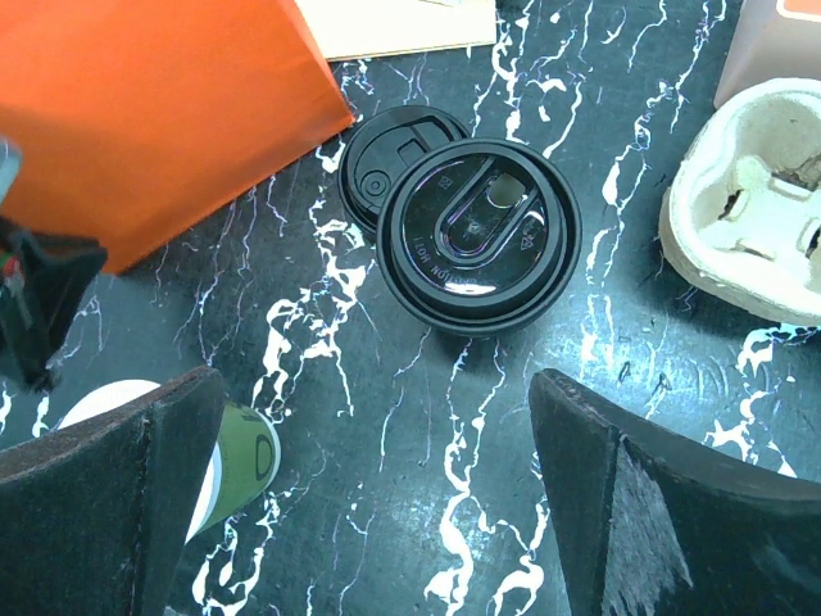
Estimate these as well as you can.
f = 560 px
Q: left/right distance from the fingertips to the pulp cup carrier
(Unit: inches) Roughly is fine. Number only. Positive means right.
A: 9
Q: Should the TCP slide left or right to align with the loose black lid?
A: right
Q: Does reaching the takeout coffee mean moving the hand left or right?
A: right
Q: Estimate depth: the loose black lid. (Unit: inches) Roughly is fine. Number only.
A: 13
